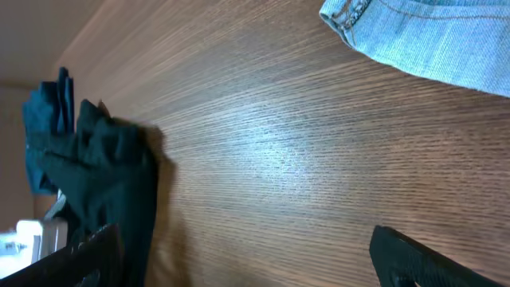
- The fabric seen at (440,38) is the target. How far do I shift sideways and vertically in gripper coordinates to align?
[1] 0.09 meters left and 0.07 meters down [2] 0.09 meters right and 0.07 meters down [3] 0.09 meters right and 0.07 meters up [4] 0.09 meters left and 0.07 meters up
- [3] 0.09 meters right and 0.07 meters up
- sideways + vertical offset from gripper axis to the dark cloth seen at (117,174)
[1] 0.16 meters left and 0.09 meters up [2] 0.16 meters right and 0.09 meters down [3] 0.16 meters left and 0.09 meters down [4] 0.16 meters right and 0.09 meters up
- [3] 0.16 meters left and 0.09 meters down
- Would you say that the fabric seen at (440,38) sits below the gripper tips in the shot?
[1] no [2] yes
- [1] no
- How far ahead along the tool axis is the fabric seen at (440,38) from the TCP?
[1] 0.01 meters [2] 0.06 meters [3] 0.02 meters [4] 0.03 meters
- [2] 0.06 meters
